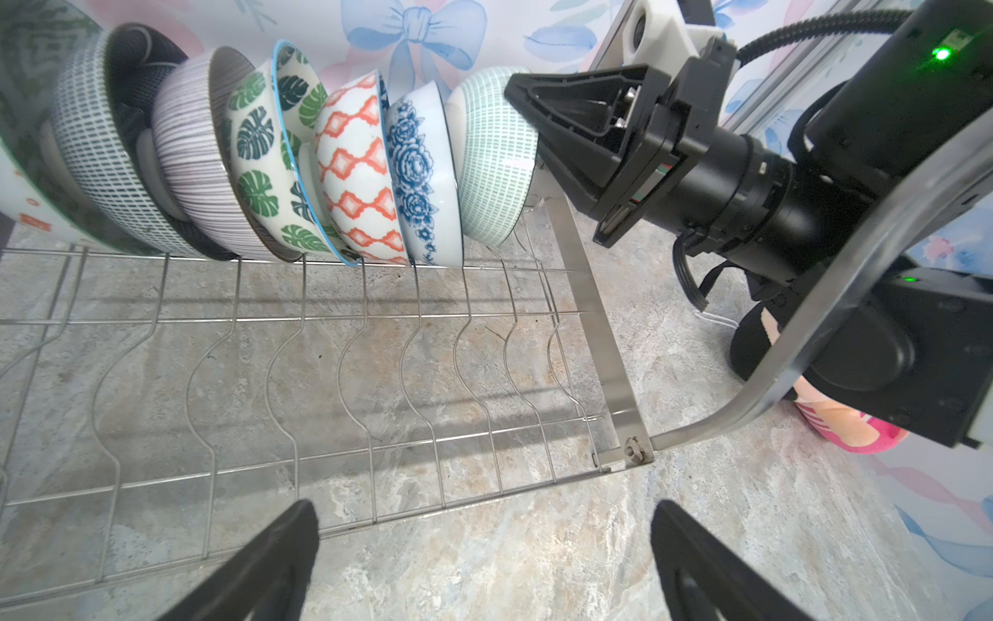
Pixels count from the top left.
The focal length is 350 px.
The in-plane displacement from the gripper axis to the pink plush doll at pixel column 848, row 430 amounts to 0.35 meters right and 0.15 meters down.
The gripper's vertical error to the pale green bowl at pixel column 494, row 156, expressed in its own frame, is 0.08 meters up.
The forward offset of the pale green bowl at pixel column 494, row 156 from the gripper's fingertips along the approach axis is 0.17 meters.
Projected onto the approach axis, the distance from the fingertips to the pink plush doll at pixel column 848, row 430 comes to 0.19 meters.
